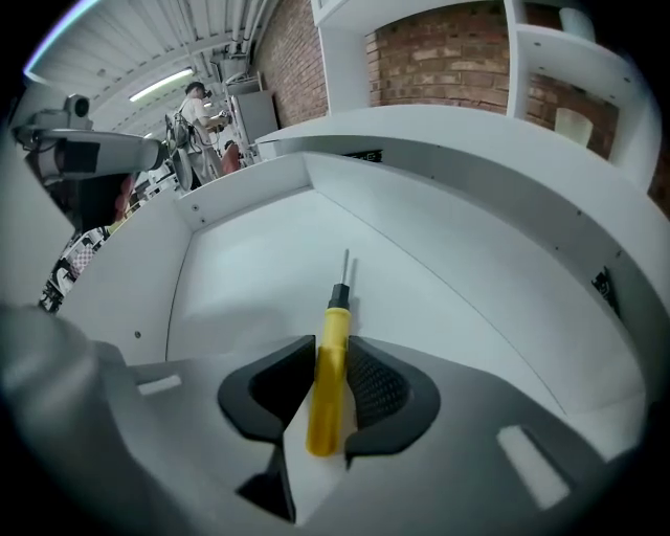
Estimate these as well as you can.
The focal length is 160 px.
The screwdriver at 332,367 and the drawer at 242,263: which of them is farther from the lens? The drawer
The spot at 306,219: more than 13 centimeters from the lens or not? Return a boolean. True
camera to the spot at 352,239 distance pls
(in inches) 7.8 inches
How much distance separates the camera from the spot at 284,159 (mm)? 292 millimeters
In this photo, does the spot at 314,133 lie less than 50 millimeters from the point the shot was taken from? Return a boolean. False
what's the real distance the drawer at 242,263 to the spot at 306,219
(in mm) 117 millimeters
